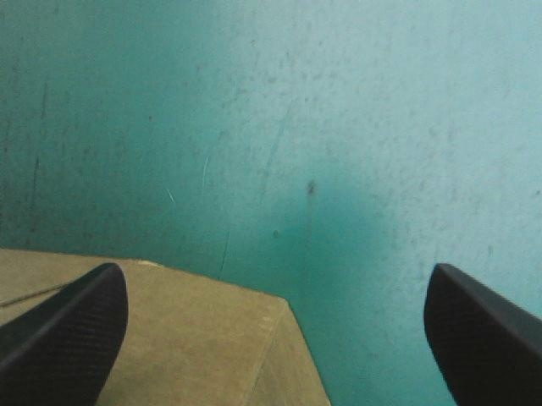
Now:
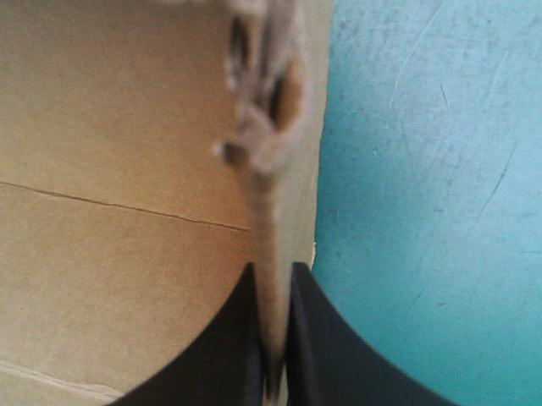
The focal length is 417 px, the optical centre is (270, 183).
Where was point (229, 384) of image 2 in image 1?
on the gripper
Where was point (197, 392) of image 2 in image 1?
on the gripper
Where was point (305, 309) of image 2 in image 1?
on the gripper
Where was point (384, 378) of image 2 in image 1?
on the gripper
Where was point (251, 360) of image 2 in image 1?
on the gripper
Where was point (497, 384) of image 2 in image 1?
out of view
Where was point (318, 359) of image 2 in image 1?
on the gripper
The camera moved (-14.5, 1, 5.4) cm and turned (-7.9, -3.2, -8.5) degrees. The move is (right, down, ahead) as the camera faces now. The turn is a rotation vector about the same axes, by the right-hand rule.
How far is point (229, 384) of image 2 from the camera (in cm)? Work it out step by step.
Match in image 1: it moves with the camera, so can't triangulate
Estimated depth ≈ 6.4 cm
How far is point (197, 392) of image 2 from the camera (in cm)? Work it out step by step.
Match in image 1: it moves with the camera, so can't triangulate
Estimated depth ≈ 6.2 cm
